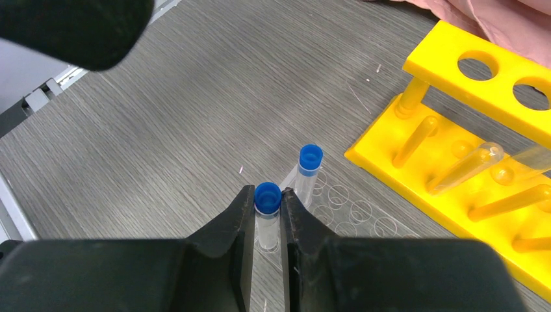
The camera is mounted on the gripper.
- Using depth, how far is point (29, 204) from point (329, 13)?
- About 359 mm.
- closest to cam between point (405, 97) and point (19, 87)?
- Point (405, 97).
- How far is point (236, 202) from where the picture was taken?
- About 118 mm.
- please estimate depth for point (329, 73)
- About 280 mm.
